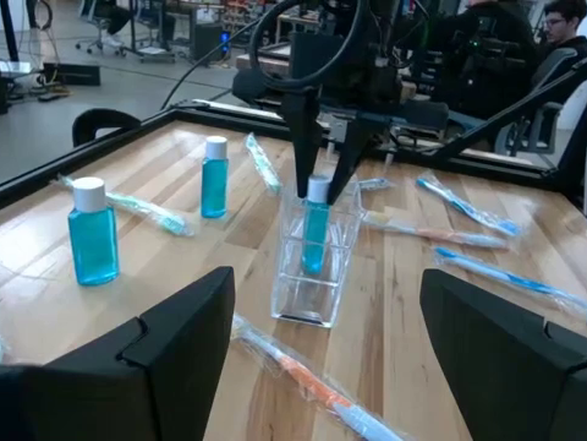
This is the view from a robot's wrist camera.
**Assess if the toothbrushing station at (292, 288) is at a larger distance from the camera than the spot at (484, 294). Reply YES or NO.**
YES.

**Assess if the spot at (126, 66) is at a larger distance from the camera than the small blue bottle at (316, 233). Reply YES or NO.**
YES.

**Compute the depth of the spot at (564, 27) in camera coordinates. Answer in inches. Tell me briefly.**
Measured from the camera, the spot at (564, 27) is 102.5 in away.

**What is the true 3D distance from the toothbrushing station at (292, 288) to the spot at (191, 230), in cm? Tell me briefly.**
The distance separating the toothbrushing station at (292, 288) and the spot at (191, 230) is roughly 13.8 cm.

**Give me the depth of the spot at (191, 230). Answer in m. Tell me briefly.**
In camera coordinates, the spot at (191, 230) has a depth of 0.431 m.

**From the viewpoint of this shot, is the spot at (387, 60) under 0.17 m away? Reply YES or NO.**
NO.

